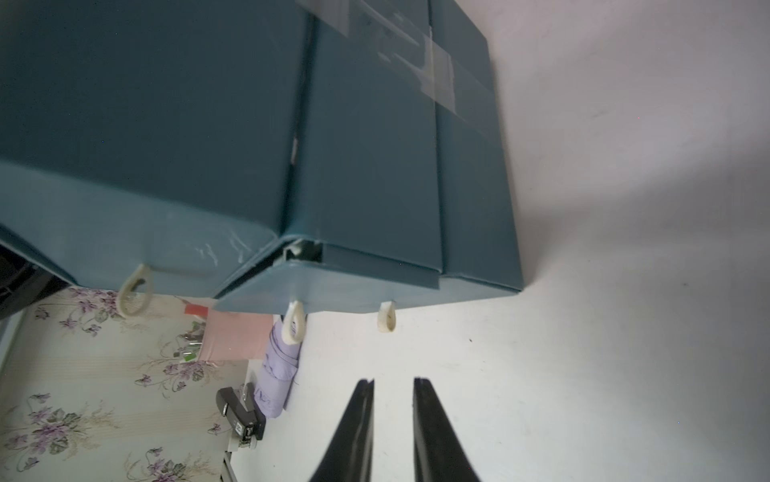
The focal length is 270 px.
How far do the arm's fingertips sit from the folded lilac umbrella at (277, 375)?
My estimate: 0.363 m.
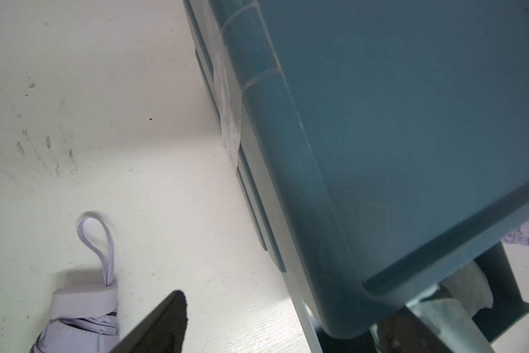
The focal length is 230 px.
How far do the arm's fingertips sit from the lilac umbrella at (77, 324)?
My estimate: 0.250 m.
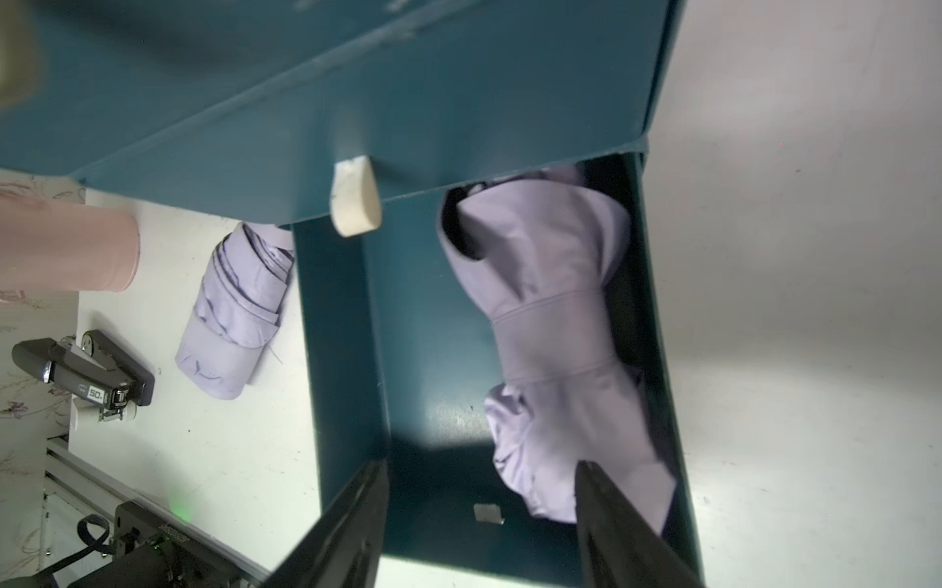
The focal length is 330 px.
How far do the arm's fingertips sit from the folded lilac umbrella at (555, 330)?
My estimate: 0.062 m.
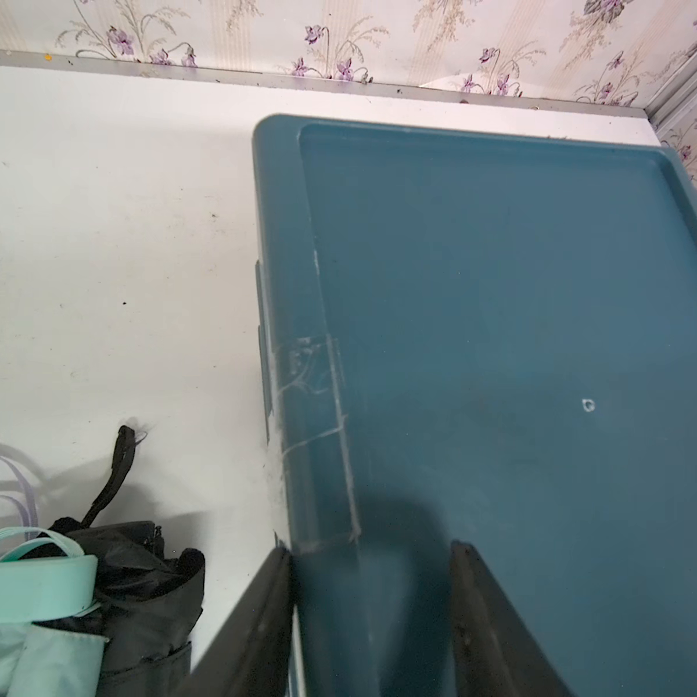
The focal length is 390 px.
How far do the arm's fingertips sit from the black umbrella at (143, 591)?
My estimate: 0.193 m.
